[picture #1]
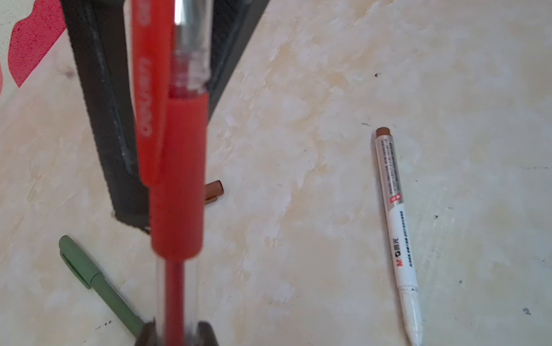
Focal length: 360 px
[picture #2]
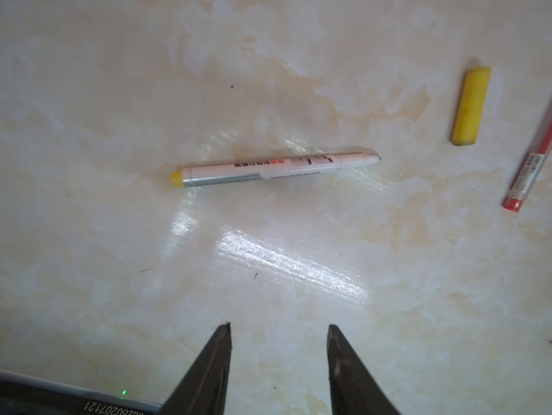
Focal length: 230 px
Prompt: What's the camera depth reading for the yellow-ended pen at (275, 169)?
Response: About 14.2 cm.

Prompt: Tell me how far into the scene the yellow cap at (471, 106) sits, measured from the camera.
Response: Roughly 13.7 cm from the viewpoint.

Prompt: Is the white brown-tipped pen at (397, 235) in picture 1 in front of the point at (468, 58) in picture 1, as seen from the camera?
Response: Yep

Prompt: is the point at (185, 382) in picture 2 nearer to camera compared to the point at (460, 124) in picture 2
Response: Yep

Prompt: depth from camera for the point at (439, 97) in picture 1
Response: 29.1 cm from the camera.

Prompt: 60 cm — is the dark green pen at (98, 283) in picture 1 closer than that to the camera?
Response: Yep

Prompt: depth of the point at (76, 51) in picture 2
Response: 12.7 cm or so.

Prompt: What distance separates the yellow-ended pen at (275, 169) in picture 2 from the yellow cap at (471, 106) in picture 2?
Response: It's about 12.4 cm.

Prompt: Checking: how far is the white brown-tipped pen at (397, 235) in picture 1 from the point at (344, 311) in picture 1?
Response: 5.1 cm or so.

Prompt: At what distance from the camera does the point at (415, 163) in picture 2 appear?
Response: The depth is 15.4 cm.

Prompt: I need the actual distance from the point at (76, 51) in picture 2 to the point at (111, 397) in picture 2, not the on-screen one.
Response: About 23.3 cm.

